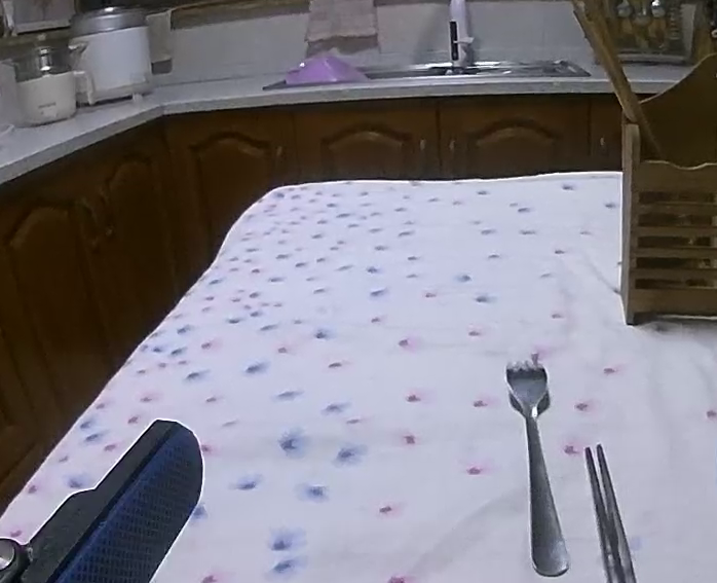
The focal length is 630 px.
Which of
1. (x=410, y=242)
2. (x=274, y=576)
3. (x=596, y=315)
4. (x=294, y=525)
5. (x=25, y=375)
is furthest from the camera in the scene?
(x=25, y=375)

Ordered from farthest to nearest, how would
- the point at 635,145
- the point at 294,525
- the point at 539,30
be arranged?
1. the point at 539,30
2. the point at 635,145
3. the point at 294,525

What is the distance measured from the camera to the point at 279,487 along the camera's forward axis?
30.6 cm

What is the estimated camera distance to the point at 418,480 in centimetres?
30.2

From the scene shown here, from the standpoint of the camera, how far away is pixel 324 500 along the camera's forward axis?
0.295 meters

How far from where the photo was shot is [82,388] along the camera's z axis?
1256 mm

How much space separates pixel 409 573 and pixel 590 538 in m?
0.080

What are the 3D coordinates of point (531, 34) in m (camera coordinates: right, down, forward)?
(0.519, -0.791, 1.790)

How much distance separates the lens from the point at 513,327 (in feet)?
1.409

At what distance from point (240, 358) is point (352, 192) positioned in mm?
380

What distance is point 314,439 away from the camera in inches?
13.38

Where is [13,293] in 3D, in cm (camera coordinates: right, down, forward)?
(-64.1, 1.5, 105.2)

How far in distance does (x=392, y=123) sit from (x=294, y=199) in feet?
2.564

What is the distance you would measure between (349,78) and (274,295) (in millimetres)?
1271

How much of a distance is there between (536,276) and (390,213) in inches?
8.80

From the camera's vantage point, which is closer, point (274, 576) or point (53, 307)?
point (274, 576)

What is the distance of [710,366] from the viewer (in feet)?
1.151

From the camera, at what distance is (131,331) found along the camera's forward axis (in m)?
1.464

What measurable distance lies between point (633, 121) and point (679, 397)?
0.198m

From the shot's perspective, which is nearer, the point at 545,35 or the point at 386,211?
the point at 386,211

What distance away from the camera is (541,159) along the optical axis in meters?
1.425

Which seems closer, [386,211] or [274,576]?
[274,576]

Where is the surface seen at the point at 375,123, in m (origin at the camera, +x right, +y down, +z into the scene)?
(0.035, -0.394, 1.466)
